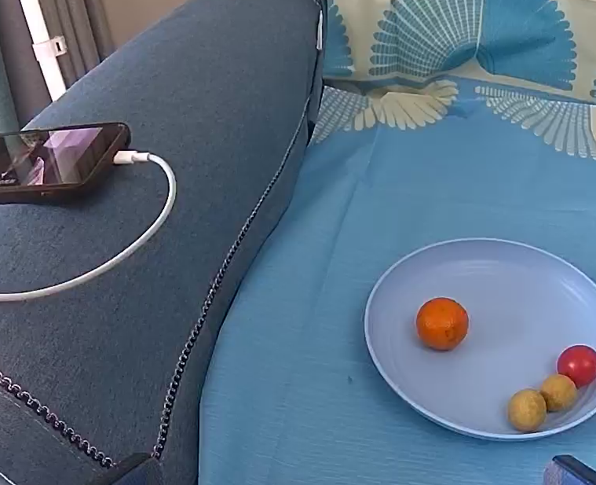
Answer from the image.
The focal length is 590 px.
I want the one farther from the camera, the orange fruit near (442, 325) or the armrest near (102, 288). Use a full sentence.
Comparing the armrest near (102, 288) and the orange fruit near (442, 325), the more distant object is the orange fruit.

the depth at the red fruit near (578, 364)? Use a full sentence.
The camera is separated from the red fruit near (578, 364) by 37.1 cm.

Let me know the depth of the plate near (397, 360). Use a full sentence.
Measured from the camera, the plate near (397, 360) is 40.7 cm away.

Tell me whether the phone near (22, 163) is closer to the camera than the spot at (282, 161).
yes

